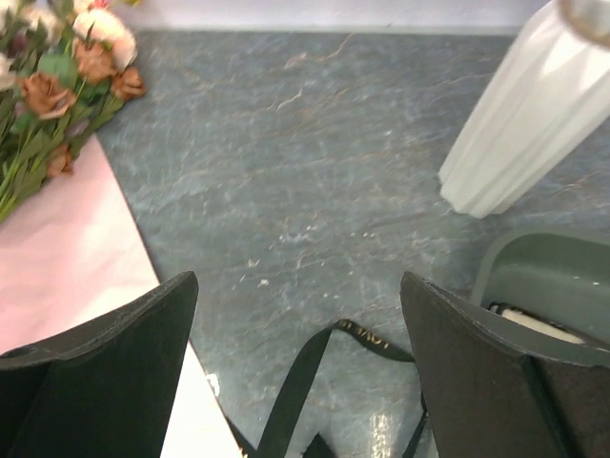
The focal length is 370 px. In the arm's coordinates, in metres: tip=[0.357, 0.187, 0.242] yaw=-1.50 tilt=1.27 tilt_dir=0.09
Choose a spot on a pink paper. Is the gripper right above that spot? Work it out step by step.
Pink paper: pixel (74, 262)
Spot straight below the gripper: (319, 343)
Gap right in the image ≈ -0.262 m
Gap up in the image ≈ 0.088 m
Image right, in the arm's axes = (cos(yaw), sin(yaw)) = (cos(-1.50), sin(-1.50)) = (0.071, -0.997)
Image up, in the arm's axes = (-sin(yaw), cos(yaw)) = (0.997, 0.071)
Move = gap right * image right + gap up * image up = -0.262 * (0.071, -0.997) + 0.088 * (0.997, 0.071) = (0.069, 0.267) m
Target = tip + move = (0.357, 0.187) + (0.069, 0.267) = (0.426, 0.454) m
Distance to move = sqrt(0.069^2 + 0.267^2) = 0.276 m
Lined up (within 0.02 m)? 0.276 >= 0.02, so no
